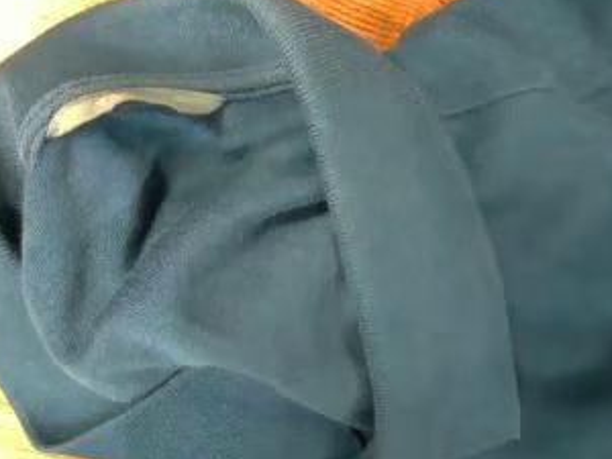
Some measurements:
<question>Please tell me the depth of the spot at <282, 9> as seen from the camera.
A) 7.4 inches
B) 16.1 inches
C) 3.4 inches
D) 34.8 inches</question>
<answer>A</answer>
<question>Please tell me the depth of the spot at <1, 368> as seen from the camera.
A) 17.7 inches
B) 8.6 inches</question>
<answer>B</answer>
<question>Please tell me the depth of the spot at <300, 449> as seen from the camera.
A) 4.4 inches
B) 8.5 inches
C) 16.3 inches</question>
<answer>B</answer>
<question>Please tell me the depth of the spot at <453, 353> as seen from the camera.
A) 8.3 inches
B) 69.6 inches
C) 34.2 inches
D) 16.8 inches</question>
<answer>A</answer>
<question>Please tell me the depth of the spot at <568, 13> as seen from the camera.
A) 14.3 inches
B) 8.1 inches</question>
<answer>B</answer>
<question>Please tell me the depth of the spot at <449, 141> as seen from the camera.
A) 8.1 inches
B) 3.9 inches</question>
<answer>A</answer>
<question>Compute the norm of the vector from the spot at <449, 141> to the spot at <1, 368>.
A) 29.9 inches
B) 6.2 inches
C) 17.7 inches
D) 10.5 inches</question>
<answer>B</answer>
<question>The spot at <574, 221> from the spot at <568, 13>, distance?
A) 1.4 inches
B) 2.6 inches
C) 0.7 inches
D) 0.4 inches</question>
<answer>B</answer>
